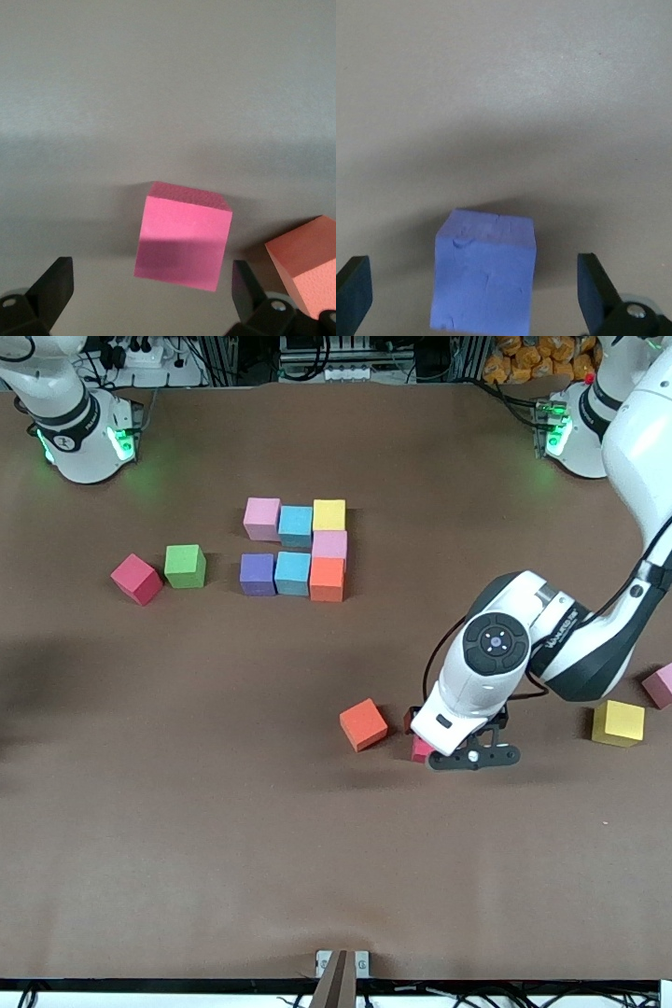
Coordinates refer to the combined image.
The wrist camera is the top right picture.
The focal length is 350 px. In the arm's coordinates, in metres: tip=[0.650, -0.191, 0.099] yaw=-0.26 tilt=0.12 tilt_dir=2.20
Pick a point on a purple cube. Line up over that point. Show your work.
Purple cube: pixel (485, 286)
Where the gripper would land: (495, 202)
Gap right in the image: about -0.002 m
Gap up in the image: about -0.042 m
Image right, in the arm's axes = (cos(yaw), sin(yaw)) = (cos(-0.26), sin(-0.26)) = (0.966, -0.257)
Image up, in the arm's axes = (-sin(yaw), cos(yaw)) = (0.257, 0.966)
Move = gap right * image right + gap up * image up = -0.002 * (0.966, -0.257) + (-0.042) * (0.257, 0.966) = (-0.013, -0.040) m
Target = tip + move = (0.650, -0.191) + (-0.013, -0.040) = (0.637, -0.231) m
Distance to move = sqrt((-0.013)^2 + (-0.040)^2) = 0.042 m
Already lined up (within 0.02 m)? 0.042 >= 0.02, so no
